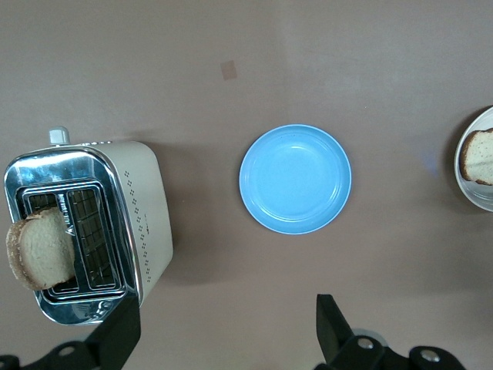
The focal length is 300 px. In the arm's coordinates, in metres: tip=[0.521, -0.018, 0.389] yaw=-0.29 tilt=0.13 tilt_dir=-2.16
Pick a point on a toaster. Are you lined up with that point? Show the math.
Toaster: at (105, 186)
Spot straight below the gripper: (251, 178)
Error right in the image ≈ -0.180 m
Error up in the image ≈ 0.022 m (measured in the arm's xy plane; from this camera angle, the point appears below the landing spot)
Image right, in the arm's axes = (cos(yaw), sin(yaw)) = (cos(-0.29), sin(-0.29)) = (0.958, -0.286)
Image up, in the arm's axes = (-sin(yaw), cos(yaw)) = (0.286, 0.958)
Move = error right × image right + error up × image up = -0.180 × (0.958, -0.286) + 0.022 × (0.286, 0.958) = (-0.166, 0.073) m
Target = tip + move = (0.521, -0.018) + (-0.166, 0.073) = (0.355, 0.055) m
Distance to move = √((-0.166)² + 0.073²) = 0.181 m
Lined up (within 0.02 m)? 0.181 ≥ 0.02, so no
